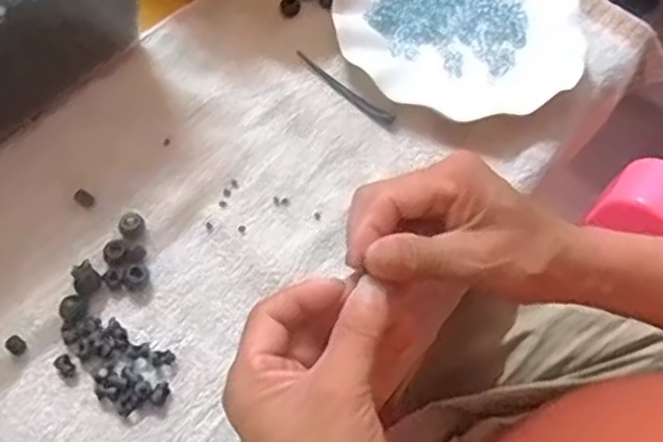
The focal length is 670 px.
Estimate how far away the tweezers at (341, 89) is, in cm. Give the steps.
Opposite edges: (297, 56), (394, 122)
Physical size across the line of sight ≈ 8.4 cm
Size in pixels = √((394 - 297)² + (122 - 56)²) = 117 px
Depth = focal length · physical size / size in pixels = 670 · 8.4 / 117 = 48.1 cm
